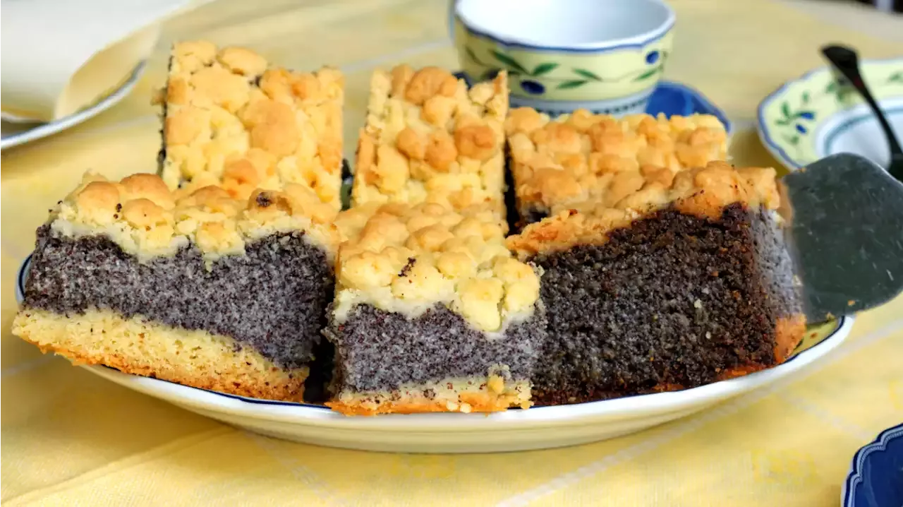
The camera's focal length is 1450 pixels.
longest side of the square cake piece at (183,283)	3.8 inches
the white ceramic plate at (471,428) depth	17.5 inches
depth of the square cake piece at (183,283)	18.2 inches
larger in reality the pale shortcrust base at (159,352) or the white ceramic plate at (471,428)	the white ceramic plate
